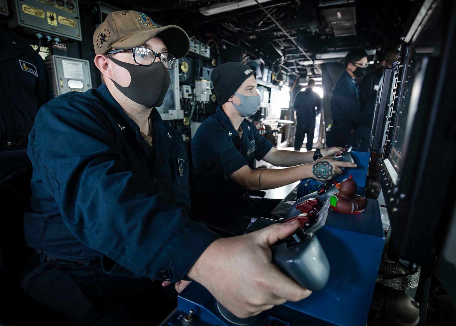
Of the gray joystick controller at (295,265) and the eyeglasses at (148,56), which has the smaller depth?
The gray joystick controller.
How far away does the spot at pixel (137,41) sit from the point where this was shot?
69.1 cm.
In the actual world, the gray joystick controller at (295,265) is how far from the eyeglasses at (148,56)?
60.5 cm.
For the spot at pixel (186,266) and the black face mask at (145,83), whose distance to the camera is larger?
The black face mask at (145,83).
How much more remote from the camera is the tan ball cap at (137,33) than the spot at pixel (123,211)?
26.7 cm.
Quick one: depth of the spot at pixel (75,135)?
51.6 cm.
